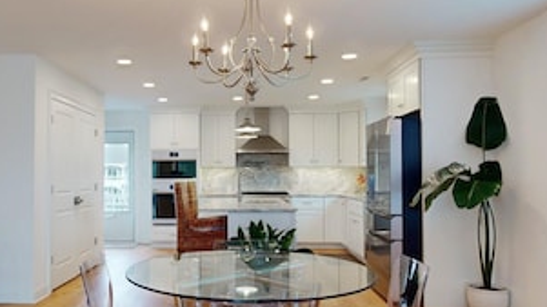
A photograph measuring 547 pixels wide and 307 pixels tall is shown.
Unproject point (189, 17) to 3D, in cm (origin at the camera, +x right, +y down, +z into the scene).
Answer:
(-61, -97, 344)

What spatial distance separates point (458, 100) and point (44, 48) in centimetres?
368

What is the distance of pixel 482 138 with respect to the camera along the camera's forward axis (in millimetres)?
4314

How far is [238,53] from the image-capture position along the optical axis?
177 inches

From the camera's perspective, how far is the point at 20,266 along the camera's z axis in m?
4.24

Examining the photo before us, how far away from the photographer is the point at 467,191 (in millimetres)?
4071

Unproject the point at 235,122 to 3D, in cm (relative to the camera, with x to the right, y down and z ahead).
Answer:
(-65, -49, 783)

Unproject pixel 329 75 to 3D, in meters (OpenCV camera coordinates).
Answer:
(0.59, -0.87, 5.63)

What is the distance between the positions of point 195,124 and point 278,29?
4.15 meters

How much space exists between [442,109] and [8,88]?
3.96m

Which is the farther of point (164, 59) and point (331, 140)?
point (331, 140)

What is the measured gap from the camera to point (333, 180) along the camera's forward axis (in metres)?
8.08

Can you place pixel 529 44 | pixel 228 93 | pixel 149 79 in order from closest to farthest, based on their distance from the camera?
pixel 529 44
pixel 149 79
pixel 228 93

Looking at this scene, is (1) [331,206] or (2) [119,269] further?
(1) [331,206]

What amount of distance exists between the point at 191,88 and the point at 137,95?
93cm

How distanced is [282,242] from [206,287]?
0.86m

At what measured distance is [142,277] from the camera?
227 cm

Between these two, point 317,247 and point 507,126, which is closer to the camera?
point 507,126

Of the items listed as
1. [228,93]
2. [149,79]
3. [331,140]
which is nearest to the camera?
[149,79]

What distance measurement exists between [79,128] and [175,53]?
1848 mm

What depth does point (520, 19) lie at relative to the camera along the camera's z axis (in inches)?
155

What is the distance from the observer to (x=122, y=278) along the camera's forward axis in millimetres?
5383

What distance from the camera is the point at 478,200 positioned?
3.98 metres
